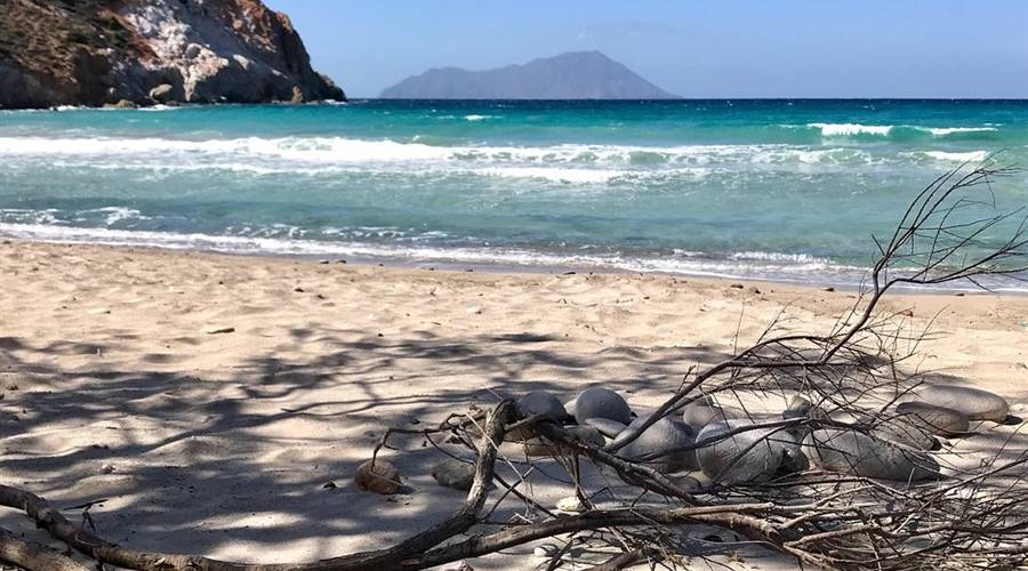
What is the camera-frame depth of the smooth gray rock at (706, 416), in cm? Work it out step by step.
Edge pixels: (681, 412), (733, 416)
Real size parallel to the image plane ≈ 19.2 cm
Size in the image = √((733 - 681)² + (416 - 412)²) = 52 px
Focal length ≈ 970 px
Distance = focal length × real size / size in the image = 970 × 19.2 / 52 = 358.2 cm
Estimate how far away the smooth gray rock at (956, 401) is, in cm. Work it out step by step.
Edge pixels: (918, 388), (1010, 413)
Real size parallel to the image plane ≈ 37.2 cm
Size in the image = √((1010 - 918)² + (413 - 388)²) = 95 px
Distance = focal length × real size / size in the image = 970 × 37.2 / 95 = 379.8 cm
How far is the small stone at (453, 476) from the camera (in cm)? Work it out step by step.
Edge pixels: (431, 474), (475, 474)
Real size parallel to the image plane ≈ 13.7 cm
Size in the image = 475 - 431 = 44 px
Distance = focal length × real size / size in the image = 970 × 13.7 / 44 = 302.0 cm
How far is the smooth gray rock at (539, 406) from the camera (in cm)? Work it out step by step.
Edge pixels: (516, 404), (567, 413)
Real size parallel to the image plane ≈ 18.4 cm
Size in the image = √((567 - 516)² + (413 - 404)²) = 52 px
Distance = focal length × real size / size in the image = 970 × 18.4 / 52 = 343.2 cm
